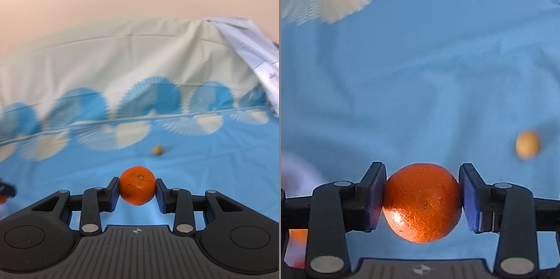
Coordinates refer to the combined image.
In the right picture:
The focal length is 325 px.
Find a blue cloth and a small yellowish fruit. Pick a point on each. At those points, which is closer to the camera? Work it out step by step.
Blue cloth: at (390, 71), depth ~ 39.3 cm
Small yellowish fruit: at (528, 144), depth ~ 31.6 cm
Depths: 31.6 < 39.3
Closer to the camera: small yellowish fruit
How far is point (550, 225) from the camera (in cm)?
9.0
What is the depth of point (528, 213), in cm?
8.2
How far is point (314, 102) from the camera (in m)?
0.370
